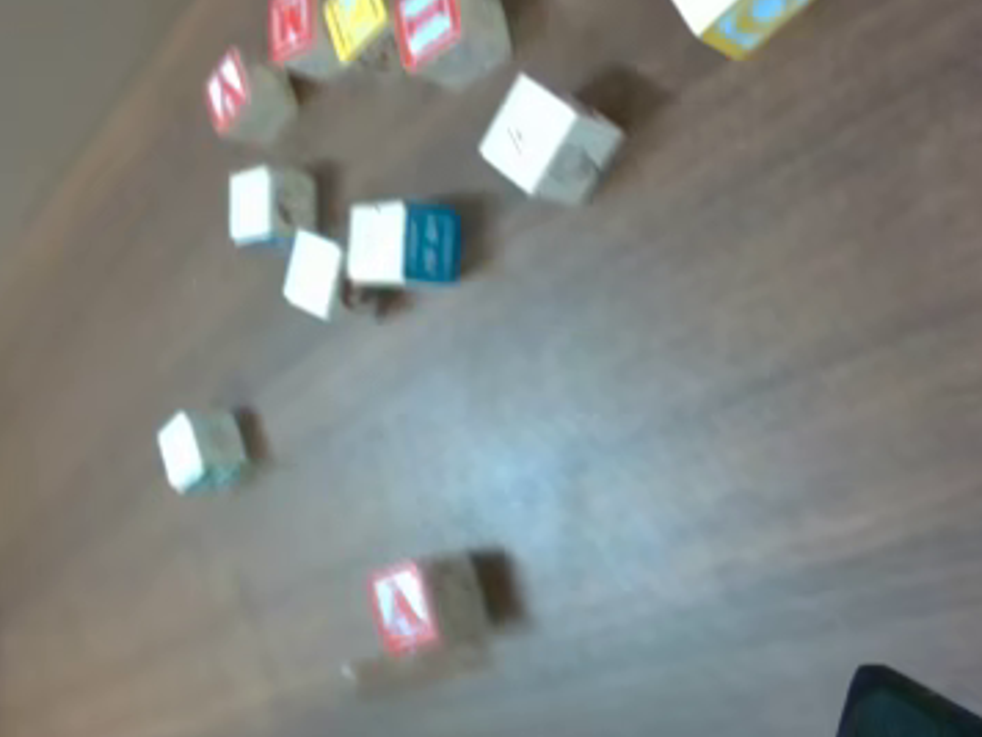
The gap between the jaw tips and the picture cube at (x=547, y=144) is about 23.4 centimetres.
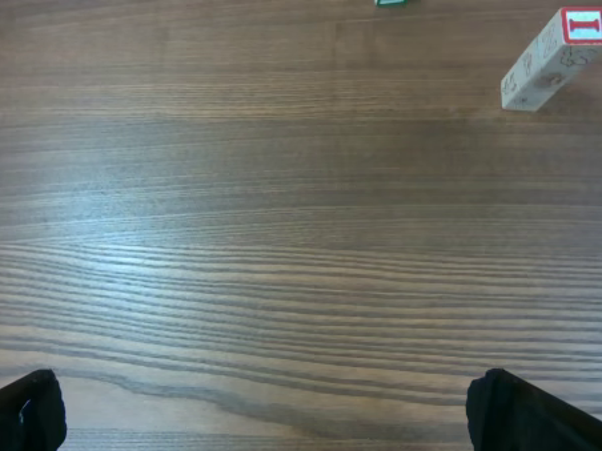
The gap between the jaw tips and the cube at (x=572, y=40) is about 32.9 centimetres.
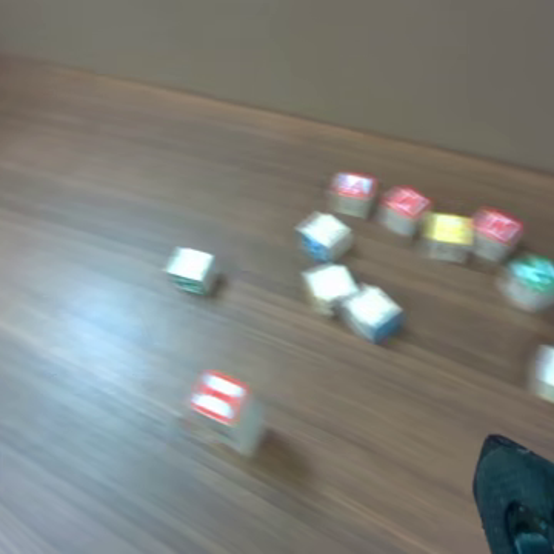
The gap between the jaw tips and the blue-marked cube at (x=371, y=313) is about 34.1 centimetres.
